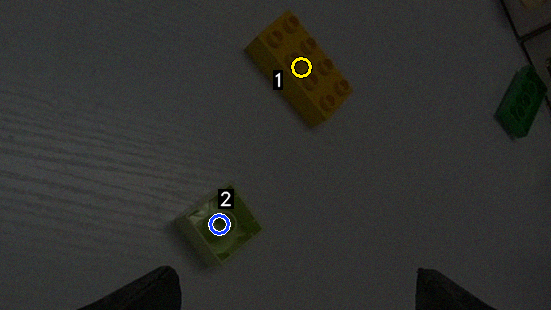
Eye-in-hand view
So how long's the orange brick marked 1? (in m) 0.063
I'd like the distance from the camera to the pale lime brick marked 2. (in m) 0.258
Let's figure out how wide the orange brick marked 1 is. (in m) 0.037
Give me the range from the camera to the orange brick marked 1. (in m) 0.290
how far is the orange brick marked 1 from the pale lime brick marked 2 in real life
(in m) 0.108
